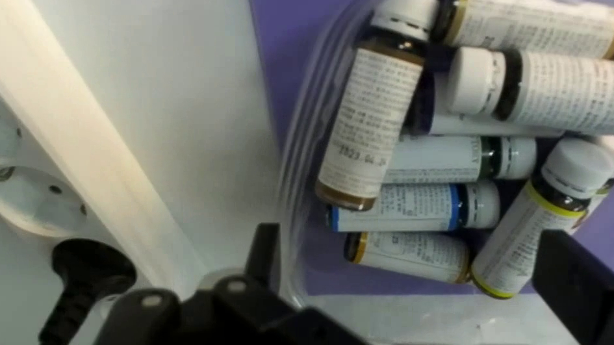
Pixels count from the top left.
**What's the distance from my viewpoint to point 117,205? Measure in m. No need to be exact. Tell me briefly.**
It's 0.22 m away.

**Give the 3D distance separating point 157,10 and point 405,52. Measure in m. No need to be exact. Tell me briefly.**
My estimate is 0.10 m.

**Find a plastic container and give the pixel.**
295,148

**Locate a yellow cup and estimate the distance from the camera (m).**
No yellow cup in view, so I can't say.

